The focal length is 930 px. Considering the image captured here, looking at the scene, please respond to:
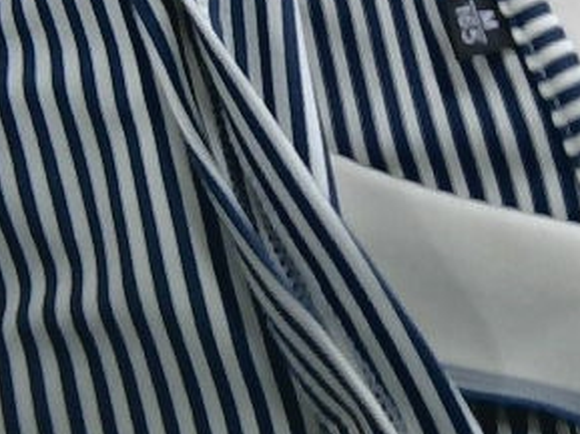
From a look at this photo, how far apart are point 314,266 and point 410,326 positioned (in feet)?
0.075

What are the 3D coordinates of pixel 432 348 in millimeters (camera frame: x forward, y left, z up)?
(189, -29, -27)

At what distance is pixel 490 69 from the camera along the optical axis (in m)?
0.198

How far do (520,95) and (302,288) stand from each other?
6.2 cm

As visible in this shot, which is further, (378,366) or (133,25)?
(133,25)

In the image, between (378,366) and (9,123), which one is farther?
(9,123)

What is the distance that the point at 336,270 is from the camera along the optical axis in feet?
0.616

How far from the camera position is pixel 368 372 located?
0.183 metres

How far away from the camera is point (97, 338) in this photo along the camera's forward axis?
19.7 centimetres

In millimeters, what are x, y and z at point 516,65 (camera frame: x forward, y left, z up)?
(196, -49, 33)

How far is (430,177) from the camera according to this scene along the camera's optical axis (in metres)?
0.200

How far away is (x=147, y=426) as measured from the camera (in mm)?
195

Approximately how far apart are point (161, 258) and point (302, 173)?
0.114 ft

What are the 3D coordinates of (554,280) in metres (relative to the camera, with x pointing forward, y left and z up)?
(0.186, -0.054, -0.013)

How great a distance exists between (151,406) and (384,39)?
0.305ft

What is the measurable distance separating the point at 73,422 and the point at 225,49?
0.083m

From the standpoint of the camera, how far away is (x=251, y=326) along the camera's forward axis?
0.633 ft

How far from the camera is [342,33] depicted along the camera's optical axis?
20.6cm

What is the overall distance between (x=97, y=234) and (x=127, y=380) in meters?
0.031

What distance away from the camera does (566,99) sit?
192 millimetres
